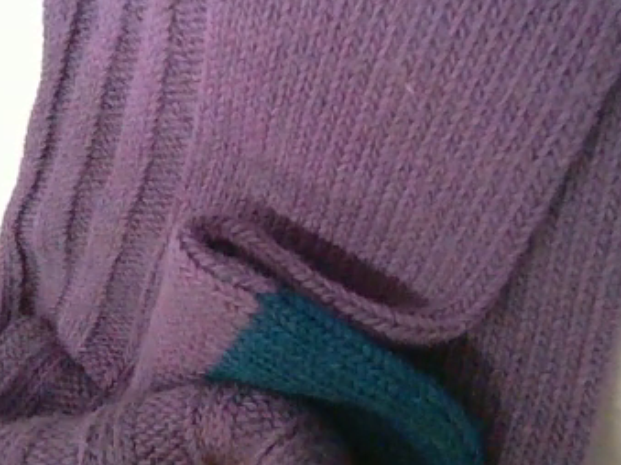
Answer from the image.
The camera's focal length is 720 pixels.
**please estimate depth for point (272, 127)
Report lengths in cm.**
About 8.7 cm

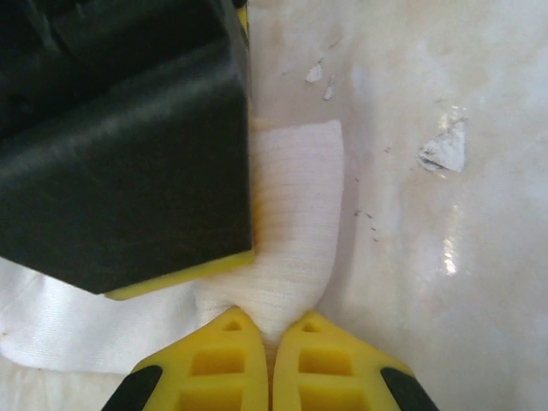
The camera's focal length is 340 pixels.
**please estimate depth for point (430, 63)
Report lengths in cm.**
About 10.7 cm

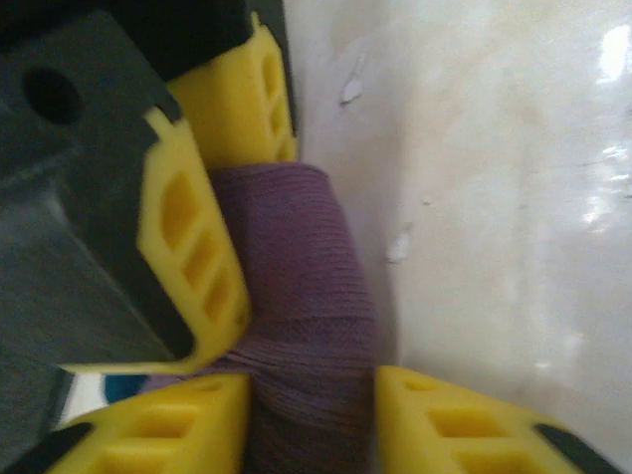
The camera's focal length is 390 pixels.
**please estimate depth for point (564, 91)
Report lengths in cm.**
About 8.7 cm

